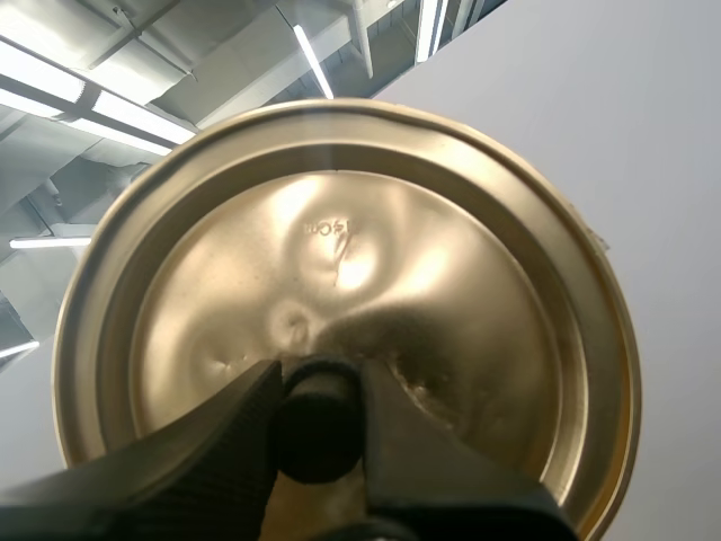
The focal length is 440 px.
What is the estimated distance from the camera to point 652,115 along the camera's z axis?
0.474 metres

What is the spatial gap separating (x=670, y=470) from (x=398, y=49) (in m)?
3.726

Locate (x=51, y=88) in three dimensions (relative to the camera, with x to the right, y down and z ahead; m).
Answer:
(-0.793, -0.443, 1.097)

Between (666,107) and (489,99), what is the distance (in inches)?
7.38

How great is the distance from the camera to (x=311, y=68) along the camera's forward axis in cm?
328.1

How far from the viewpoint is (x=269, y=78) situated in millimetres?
3148

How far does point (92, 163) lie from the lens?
9.887ft

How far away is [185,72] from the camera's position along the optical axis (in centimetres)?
269.7

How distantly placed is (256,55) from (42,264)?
1903 mm

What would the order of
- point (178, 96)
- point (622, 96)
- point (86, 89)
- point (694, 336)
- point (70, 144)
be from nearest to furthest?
point (694, 336)
point (622, 96)
point (86, 89)
point (70, 144)
point (178, 96)

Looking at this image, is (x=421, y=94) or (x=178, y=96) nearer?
(x=421, y=94)

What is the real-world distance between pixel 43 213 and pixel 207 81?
4.424ft

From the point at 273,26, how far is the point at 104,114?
1.790 meters

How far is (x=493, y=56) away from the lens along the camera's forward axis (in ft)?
1.753

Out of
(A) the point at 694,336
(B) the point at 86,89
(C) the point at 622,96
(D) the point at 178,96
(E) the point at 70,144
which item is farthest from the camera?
(D) the point at 178,96

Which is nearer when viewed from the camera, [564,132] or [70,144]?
[564,132]

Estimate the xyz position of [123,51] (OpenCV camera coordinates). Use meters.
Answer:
(-1.291, -1.133, 2.316)

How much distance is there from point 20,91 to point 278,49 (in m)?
2.161

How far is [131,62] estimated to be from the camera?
240.3cm

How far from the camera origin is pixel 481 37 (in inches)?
21.48

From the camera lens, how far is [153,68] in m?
2.519

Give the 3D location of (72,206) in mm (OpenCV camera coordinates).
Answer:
(-1935, -378, 2873)

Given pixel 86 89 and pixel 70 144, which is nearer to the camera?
pixel 86 89
